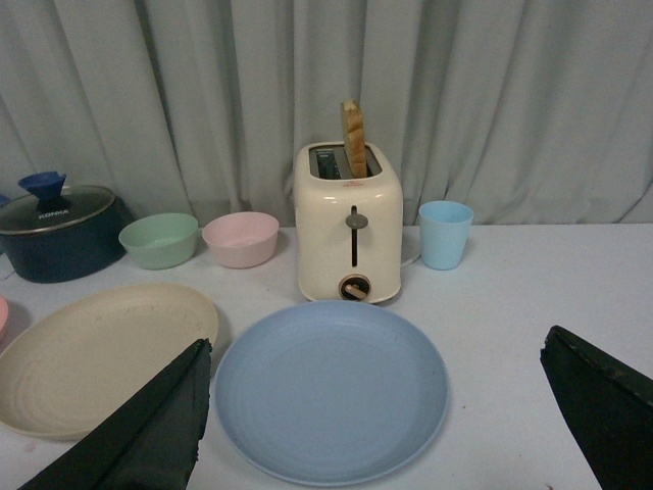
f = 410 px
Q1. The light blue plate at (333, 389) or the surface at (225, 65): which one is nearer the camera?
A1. The light blue plate at (333, 389).

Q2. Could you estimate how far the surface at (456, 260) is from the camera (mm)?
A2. 595 millimeters.

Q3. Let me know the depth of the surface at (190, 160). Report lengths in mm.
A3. 655 millimeters.

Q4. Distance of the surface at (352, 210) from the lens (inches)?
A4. 17.9 inches.

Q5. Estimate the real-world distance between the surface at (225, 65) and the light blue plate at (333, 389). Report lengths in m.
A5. 0.464 meters.

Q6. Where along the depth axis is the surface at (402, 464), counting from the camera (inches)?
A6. 12.6 inches.

